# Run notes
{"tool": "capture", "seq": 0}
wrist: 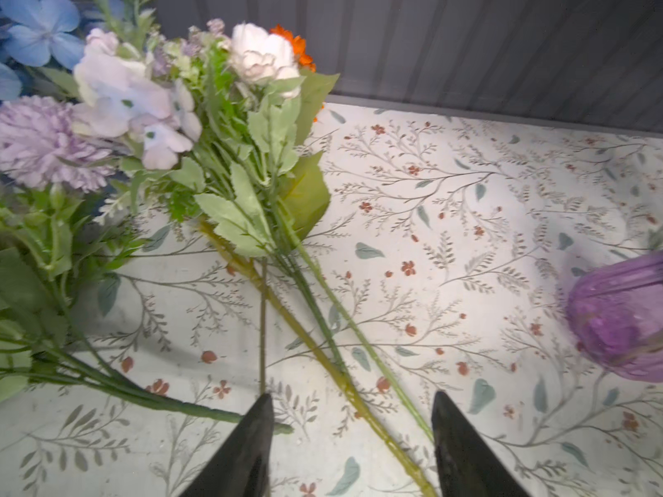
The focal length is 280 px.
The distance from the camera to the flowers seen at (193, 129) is 18.4 cm.
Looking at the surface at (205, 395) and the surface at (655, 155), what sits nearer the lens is the surface at (205, 395).
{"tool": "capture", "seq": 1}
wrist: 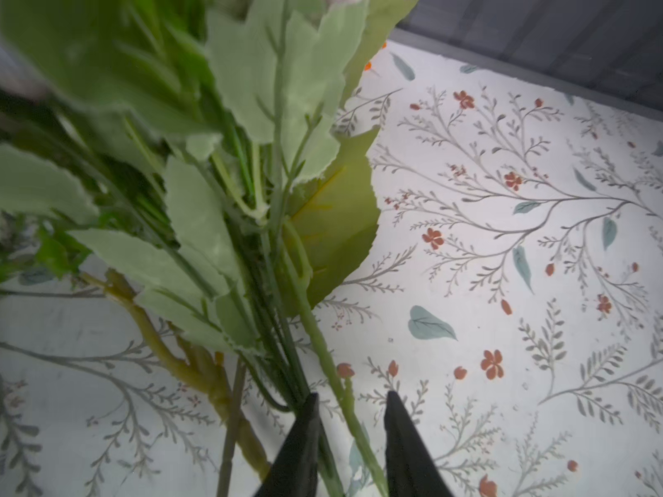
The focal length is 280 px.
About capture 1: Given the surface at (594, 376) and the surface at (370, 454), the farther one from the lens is the surface at (594, 376).
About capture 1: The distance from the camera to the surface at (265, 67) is 7.3 cm.
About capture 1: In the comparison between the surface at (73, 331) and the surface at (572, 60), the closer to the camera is the surface at (73, 331).
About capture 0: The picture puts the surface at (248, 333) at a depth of 24.2 cm.
